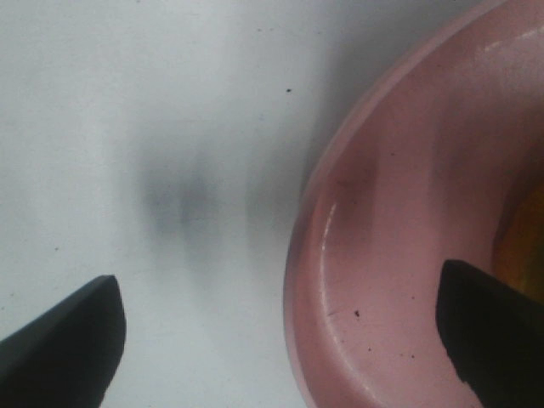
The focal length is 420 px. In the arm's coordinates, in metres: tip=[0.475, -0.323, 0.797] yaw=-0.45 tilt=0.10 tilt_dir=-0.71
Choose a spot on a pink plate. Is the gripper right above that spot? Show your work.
Pink plate: pixel (382, 256)
Where the gripper would land: (260, 236)
Error right in the picture: about 0.045 m
Error up in the picture: about -0.008 m
Picture right, in the arm's axes = (cos(yaw), sin(yaw)) = (cos(-0.45), sin(-0.45)) = (0.900, -0.435)
Picture up, in the arm's axes = (-sin(yaw), cos(yaw)) = (0.435, 0.900)
Move = error right * picture right + error up * picture up = 0.045 * (0.900, -0.435) + (-0.008) * (0.435, 0.900) = (0.037, -0.027) m
New position = tip + move = (0.475, -0.323) + (0.037, -0.027) = (0.512, -0.350) m
Length of the move = sqrt(0.037^2 + (-0.027)^2) = 0.046 m
Lined up (within 0.02 m)? 0.046 >= 0.02, so no
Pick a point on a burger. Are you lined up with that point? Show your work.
Burger: pixel (529, 241)
Where the gripper would land: (260, 236)
Error right in the picture: about 0.097 m
Error up in the picture: about 0.000 m
Picture right, in the arm's axes = (cos(yaw), sin(yaw)) = (cos(-0.45), sin(-0.45)) = (0.900, -0.435)
Picture up, in the arm's axes = (-sin(yaw), cos(yaw)) = (0.435, 0.900)
Move = error right * picture right + error up * picture up = 0.097 * (0.900, -0.435) + 0.000 * (0.435, 0.900) = (0.087, -0.042) m
New position = tip + move = (0.475, -0.323) + (0.087, -0.042) = (0.562, -0.365) m
Length of the move = sqrt(0.087^2 + (-0.042)^2) = 0.097 m
Lined up (within 0.02 m)? 0.097 >= 0.02, so no
